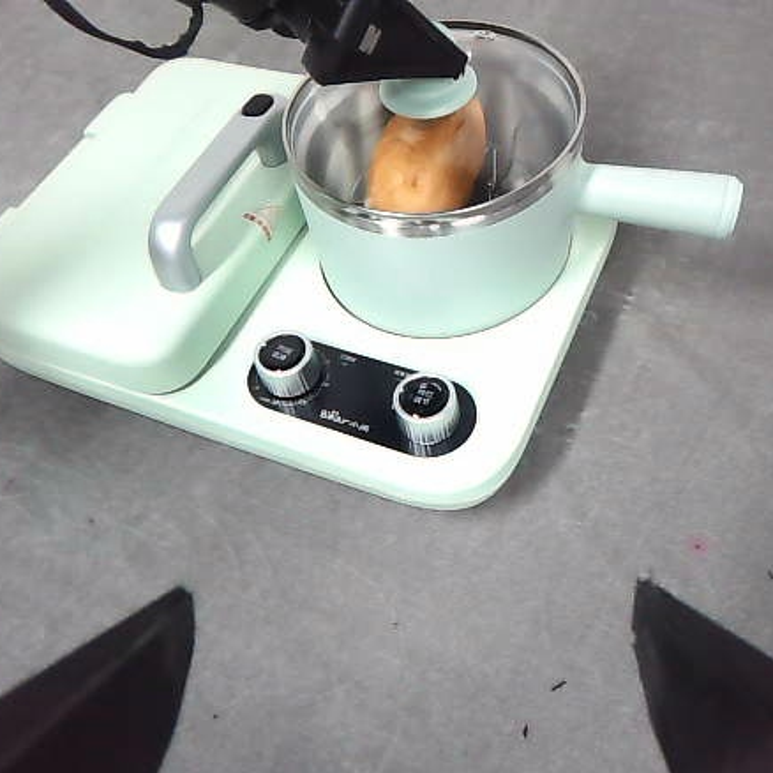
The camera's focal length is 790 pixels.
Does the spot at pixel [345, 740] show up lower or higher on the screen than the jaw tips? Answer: lower
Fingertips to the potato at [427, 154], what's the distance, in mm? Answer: 346 millimetres
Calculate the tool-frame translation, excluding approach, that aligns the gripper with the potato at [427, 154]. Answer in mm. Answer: right: 9 millimetres, up: 51 millimetres
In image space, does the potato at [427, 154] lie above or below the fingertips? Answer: above
